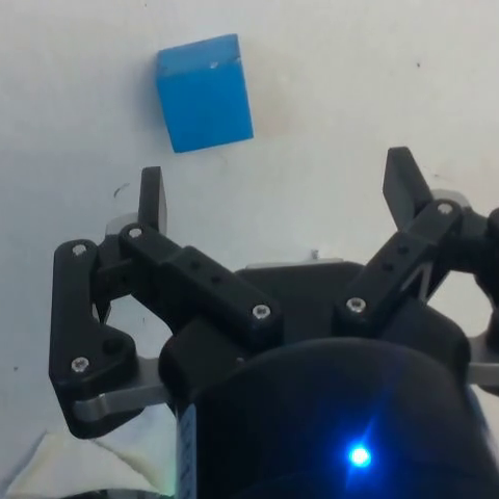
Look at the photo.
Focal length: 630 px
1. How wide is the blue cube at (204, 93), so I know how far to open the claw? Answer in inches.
That'd be about 1.9 inches.
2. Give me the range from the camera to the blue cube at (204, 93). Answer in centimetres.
Close to 36.2 centimetres.
